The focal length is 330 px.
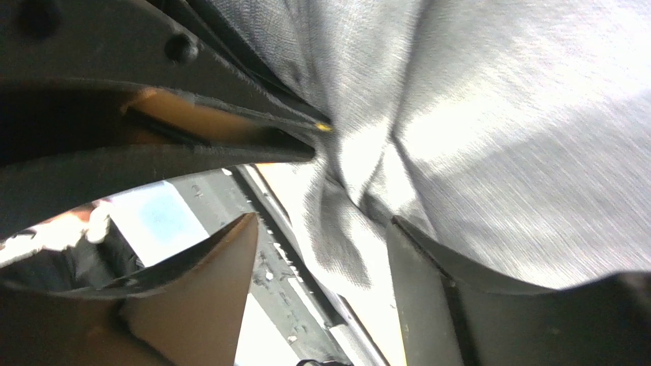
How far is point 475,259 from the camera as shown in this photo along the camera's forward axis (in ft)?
0.49

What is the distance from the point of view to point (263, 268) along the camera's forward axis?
307 millimetres

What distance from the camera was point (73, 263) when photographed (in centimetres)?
95.1

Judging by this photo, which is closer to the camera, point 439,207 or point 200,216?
point 439,207

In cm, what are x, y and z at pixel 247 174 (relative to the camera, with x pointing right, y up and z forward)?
(-6.0, 0.6, 26.4)

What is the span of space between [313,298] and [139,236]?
44.6cm

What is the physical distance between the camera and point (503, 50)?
10.2 centimetres

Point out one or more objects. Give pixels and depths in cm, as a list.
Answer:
- napkin (520,138): 11.2 cm

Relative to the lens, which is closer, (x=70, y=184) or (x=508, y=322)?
(x=508, y=322)

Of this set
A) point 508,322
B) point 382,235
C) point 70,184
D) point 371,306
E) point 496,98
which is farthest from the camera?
point 371,306

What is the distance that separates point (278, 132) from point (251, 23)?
52 mm

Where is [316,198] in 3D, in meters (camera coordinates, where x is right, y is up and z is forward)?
(-0.002, -0.008, 0.163)

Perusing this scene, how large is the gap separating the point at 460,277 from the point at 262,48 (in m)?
0.13

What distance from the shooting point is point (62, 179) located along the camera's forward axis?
0.08 metres

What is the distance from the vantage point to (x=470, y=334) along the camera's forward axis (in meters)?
0.06

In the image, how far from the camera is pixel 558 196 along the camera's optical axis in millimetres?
114

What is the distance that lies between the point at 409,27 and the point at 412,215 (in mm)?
83

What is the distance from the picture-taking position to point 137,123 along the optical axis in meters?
0.10
